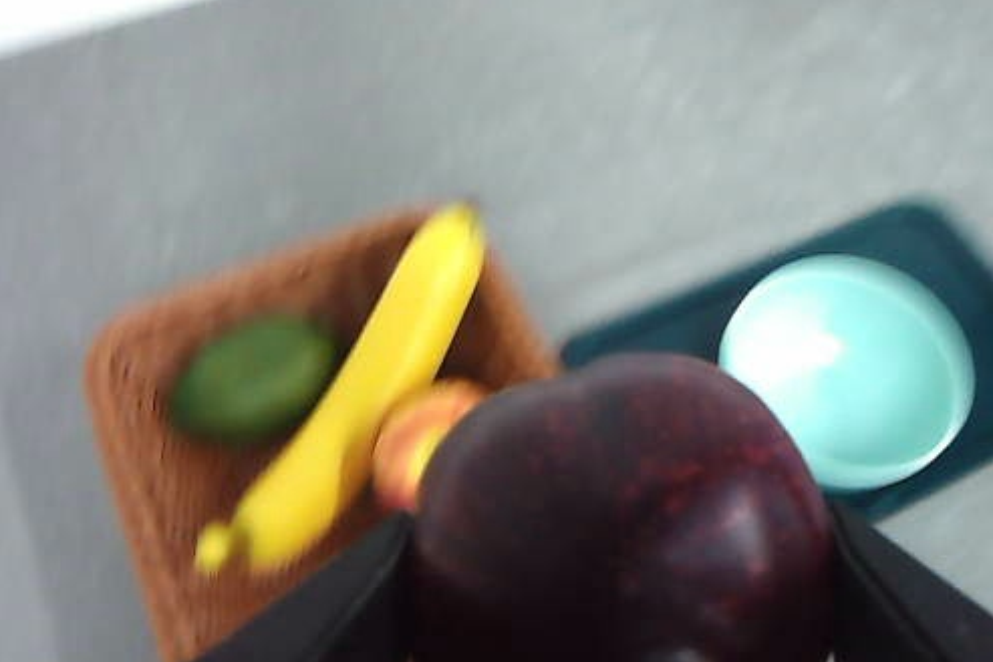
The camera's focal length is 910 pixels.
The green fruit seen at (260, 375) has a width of 2.1 in.
